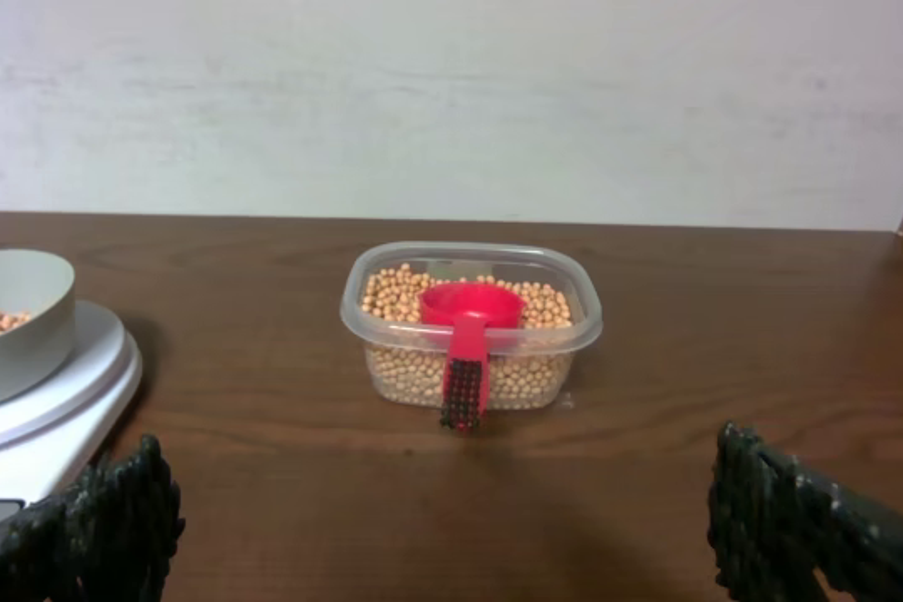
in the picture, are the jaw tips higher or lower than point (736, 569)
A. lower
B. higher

B

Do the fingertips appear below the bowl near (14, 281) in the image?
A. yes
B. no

A

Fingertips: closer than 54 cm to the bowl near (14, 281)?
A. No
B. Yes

B

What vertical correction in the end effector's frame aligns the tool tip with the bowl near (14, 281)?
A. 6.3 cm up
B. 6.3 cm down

B

